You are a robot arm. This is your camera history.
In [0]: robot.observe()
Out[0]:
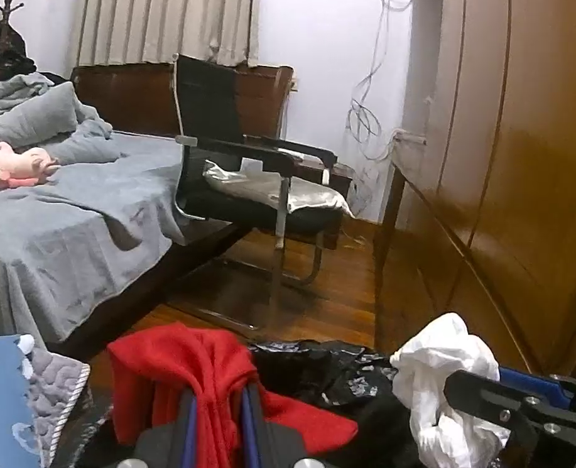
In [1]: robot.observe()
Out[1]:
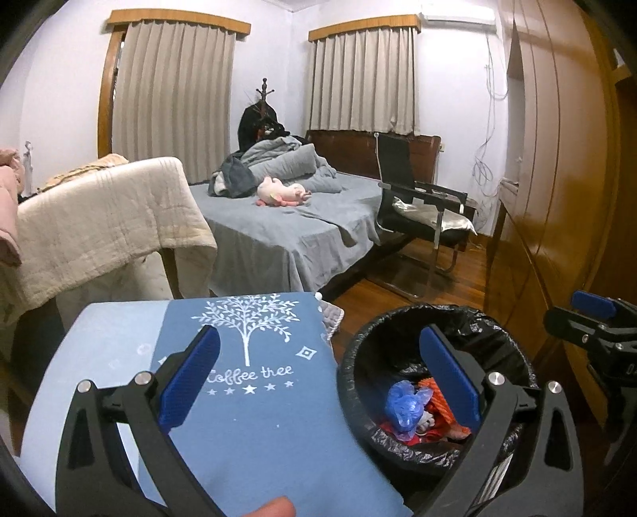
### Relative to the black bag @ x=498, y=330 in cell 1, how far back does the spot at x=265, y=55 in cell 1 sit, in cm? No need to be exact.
209 cm.

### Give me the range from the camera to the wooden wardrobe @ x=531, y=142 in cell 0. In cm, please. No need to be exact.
44 cm, roughly.

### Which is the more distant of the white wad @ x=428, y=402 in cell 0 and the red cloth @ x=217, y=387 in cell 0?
Looks like the white wad.

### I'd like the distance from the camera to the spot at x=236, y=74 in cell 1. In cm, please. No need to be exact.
Roughly 231 cm from the viewpoint.

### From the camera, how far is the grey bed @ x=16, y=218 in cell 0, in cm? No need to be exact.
The grey bed @ x=16, y=218 in cell 0 sits about 74 cm away.

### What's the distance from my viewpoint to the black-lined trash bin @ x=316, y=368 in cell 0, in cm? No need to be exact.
About 34 cm.

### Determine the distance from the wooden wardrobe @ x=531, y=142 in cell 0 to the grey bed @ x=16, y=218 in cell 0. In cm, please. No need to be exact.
100 cm or so.

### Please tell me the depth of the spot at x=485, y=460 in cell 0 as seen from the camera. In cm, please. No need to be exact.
14 cm, roughly.

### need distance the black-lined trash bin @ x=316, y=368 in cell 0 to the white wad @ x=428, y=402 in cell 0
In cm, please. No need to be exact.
That's roughly 19 cm.

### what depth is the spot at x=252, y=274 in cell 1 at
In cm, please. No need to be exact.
I'd estimate 109 cm.

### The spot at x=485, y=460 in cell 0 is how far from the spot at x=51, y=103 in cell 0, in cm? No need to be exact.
Roughly 172 cm.

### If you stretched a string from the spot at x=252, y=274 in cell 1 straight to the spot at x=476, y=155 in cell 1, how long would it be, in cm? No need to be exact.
About 241 cm.

